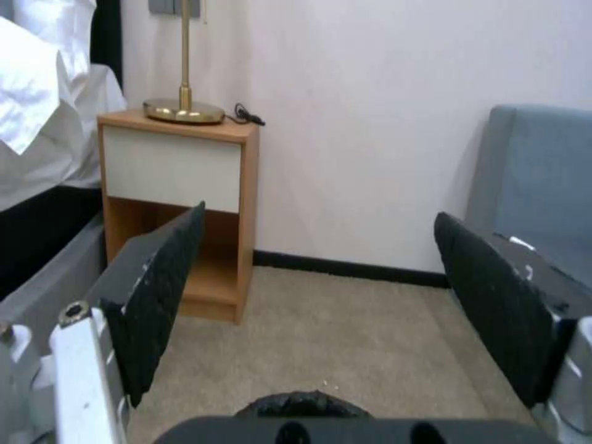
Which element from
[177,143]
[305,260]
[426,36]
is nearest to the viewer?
[177,143]

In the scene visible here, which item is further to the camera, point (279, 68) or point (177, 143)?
point (279, 68)

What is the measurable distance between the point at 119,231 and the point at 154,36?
0.538 metres

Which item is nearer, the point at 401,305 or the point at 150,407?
the point at 150,407

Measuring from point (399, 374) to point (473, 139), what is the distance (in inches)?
28.03

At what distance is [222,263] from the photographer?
1.067 meters

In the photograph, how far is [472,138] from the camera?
43.36 inches

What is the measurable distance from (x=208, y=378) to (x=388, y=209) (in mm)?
787

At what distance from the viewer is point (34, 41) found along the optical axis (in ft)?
1.655

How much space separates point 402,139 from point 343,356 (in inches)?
24.73

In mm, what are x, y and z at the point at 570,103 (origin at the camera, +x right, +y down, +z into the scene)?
(979, -316, 1060)

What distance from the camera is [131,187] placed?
32.35 inches

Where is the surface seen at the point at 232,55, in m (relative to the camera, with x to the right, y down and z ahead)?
(-0.223, -0.443, 1.063)

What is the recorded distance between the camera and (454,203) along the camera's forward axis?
1.159 meters

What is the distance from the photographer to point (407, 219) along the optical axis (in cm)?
117.8

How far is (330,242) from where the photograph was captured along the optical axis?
120.5 cm

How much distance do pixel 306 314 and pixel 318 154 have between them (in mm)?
443

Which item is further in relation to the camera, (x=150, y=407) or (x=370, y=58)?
(x=370, y=58)

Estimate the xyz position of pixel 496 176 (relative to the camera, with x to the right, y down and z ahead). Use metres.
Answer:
(0.684, -0.115, 1.014)

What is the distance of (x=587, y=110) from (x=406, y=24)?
610 mm

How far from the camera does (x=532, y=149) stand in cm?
96.5

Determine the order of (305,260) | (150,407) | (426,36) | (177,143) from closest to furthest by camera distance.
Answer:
(150,407), (177,143), (426,36), (305,260)

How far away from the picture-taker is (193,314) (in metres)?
0.924
